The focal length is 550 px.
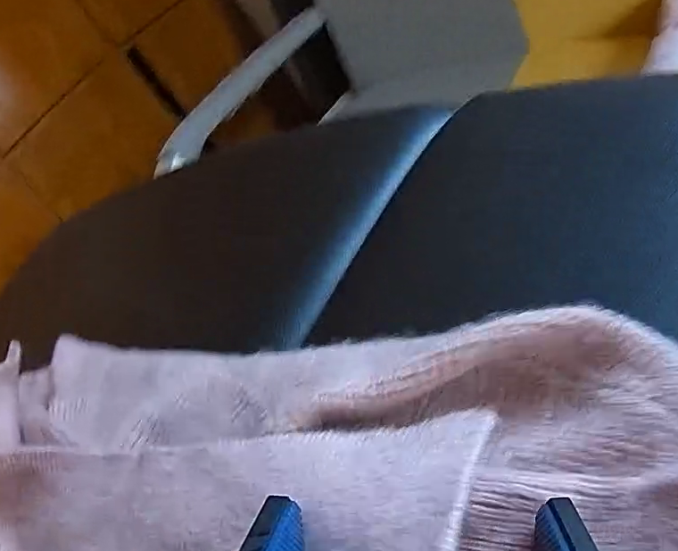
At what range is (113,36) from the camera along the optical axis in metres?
1.194

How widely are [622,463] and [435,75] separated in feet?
2.848

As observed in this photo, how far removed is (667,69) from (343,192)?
1.324 ft

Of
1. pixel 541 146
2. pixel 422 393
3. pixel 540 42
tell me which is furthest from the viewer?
pixel 540 42

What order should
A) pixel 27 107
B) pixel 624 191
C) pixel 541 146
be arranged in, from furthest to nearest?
pixel 27 107 > pixel 541 146 > pixel 624 191

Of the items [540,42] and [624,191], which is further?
[540,42]

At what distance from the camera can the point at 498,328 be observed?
143mm

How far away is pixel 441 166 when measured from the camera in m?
0.297

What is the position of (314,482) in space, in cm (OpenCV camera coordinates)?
(-0.7, 5.3, 13.5)

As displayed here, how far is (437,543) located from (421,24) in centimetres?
90.9

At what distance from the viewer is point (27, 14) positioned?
3.380 ft

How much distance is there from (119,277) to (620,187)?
41.2 cm

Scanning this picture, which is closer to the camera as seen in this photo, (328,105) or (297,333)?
(297,333)

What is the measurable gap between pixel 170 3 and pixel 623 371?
148.4 centimetres

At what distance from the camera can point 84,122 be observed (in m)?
1.161

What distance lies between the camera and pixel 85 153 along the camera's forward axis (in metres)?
1.166

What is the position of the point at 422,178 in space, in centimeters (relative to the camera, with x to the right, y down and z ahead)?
(4.5, -5.4, 29.9)

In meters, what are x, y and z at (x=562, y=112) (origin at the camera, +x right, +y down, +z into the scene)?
(0.117, -0.092, 0.274)

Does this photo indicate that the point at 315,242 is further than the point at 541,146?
Yes

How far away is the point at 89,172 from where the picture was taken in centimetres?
117.7

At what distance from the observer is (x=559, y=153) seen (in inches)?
9.88

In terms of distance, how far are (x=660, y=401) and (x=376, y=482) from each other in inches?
2.89

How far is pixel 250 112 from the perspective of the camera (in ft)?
4.873
